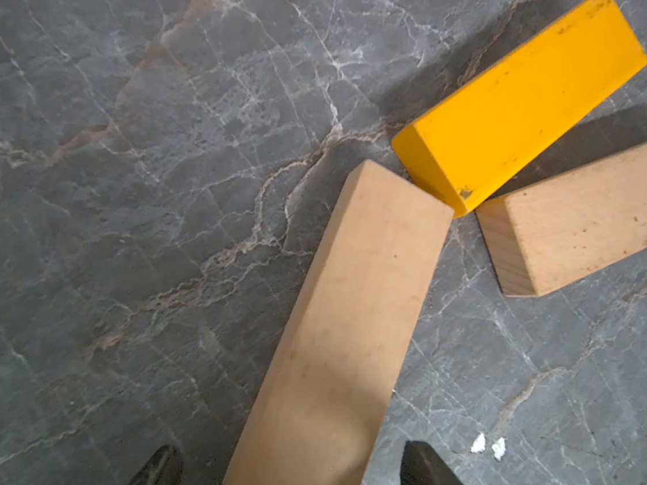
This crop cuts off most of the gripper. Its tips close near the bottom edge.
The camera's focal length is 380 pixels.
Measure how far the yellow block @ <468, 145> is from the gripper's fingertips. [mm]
around 96 millimetres

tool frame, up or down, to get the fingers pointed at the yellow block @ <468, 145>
up

